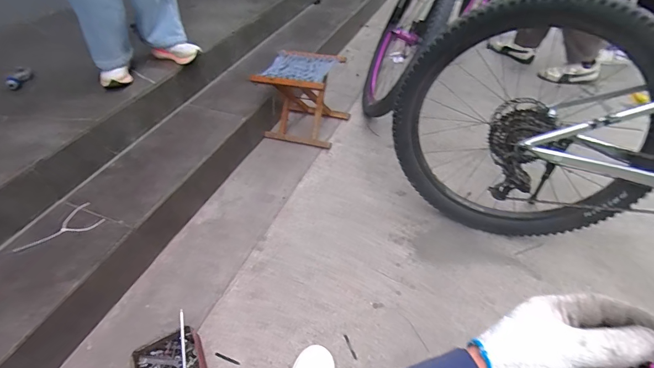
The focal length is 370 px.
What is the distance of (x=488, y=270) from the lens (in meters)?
1.09

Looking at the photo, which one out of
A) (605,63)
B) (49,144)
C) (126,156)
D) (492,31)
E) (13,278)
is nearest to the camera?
(492,31)

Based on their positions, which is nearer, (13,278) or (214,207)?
(13,278)

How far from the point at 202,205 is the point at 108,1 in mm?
706

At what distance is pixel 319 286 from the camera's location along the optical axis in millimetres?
1052

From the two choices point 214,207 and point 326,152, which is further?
point 326,152

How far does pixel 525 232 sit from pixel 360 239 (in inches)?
19.95

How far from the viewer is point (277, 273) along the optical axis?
3.566 ft

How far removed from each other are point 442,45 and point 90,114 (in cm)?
118.5

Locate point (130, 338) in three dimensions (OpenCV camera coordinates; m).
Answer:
(-0.518, 0.409, 0.966)

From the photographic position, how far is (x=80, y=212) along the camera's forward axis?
1.10 metres

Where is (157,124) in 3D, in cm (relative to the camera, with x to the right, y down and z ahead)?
(-64.1, -22.6, 138.2)

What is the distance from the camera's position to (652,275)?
1.07m

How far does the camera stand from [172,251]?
3.808 ft

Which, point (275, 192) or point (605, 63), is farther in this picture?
point (605, 63)

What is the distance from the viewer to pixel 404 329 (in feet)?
3.16

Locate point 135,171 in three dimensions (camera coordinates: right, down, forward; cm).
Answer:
(-63.3, -4.1, 121.1)

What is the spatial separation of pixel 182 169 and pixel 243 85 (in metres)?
0.64

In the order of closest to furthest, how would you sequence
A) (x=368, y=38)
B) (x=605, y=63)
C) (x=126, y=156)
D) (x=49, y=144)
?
(x=49, y=144) < (x=126, y=156) < (x=605, y=63) < (x=368, y=38)

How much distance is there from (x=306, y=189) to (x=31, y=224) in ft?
2.77

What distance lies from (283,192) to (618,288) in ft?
3.40

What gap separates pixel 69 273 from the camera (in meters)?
0.97

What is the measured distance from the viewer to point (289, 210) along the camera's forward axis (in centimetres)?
124.9
